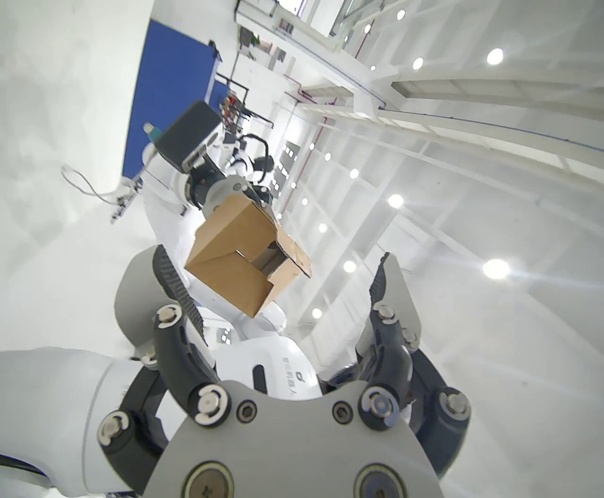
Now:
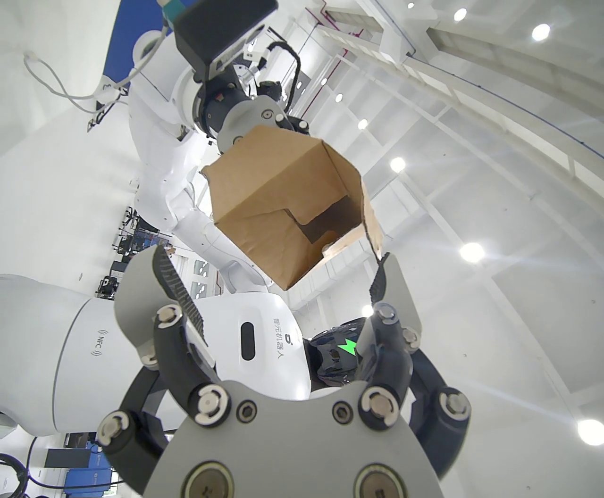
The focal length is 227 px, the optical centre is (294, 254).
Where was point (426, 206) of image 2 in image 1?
[435, 233]
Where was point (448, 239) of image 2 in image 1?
[466, 260]
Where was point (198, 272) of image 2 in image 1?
[221, 340]
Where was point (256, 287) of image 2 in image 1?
[267, 333]
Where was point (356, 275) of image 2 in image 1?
hidden
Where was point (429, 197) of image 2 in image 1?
[436, 225]
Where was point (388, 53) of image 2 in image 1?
[362, 111]
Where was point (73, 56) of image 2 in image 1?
[97, 165]
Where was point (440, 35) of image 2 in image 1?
[404, 85]
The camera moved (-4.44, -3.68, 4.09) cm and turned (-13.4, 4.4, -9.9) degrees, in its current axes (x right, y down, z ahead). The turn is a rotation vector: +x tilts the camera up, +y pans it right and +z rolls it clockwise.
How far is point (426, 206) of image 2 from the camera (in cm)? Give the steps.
Same point in image 1: (435, 233)
Lens distortion: small
Corrected for the turn = (435, 233) rotated by (13.4, -4.4, 9.9) degrees = (423, 203)
Parallax in x = 423 - 426 = -3 px, too small to triangulate
Estimated depth ≈ 420.3 cm
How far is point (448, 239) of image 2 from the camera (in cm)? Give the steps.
Same point in image 1: (466, 260)
Lens distortion: small
Corrected for the turn = (466, 260) rotated by (13.4, -4.4, 9.9) degrees = (442, 235)
Parallax in x = 442 - 448 = -6 px, too small to triangulate
Estimated depth ≈ 386.9 cm
